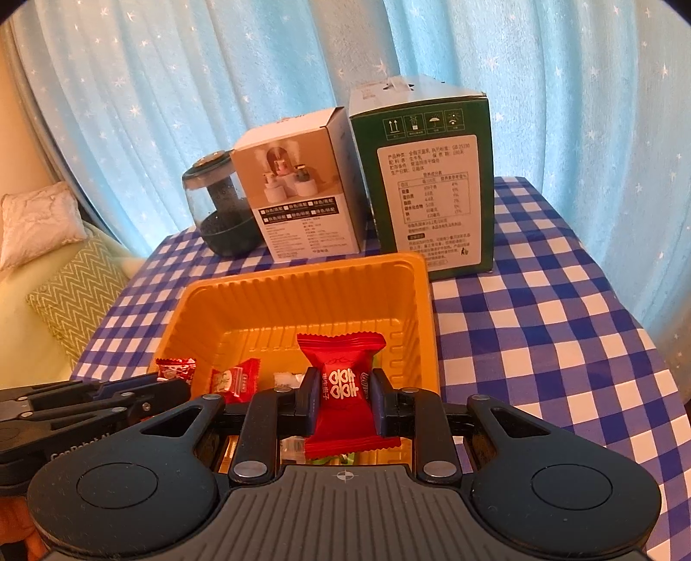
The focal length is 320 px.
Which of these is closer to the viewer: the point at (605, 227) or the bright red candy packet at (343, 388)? Pretty sure it's the bright red candy packet at (343, 388).
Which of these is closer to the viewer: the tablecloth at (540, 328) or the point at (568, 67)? Pretty sure it's the tablecloth at (540, 328).
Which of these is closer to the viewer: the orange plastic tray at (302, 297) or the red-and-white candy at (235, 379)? Pretty sure it's the red-and-white candy.
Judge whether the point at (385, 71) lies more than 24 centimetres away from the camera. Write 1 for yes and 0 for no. 1
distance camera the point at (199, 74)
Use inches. Depth: 22.2 inches.
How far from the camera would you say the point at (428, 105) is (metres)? The camera is 0.235 metres from the point at (428, 105).
